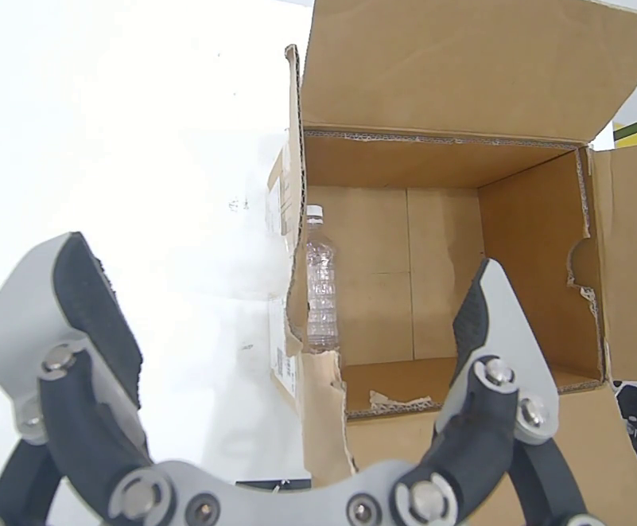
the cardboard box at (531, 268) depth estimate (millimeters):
452
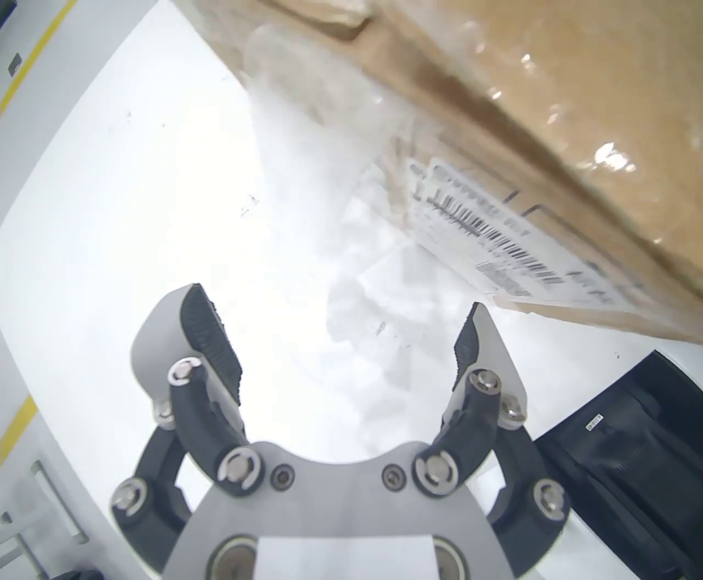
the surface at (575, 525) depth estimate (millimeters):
410
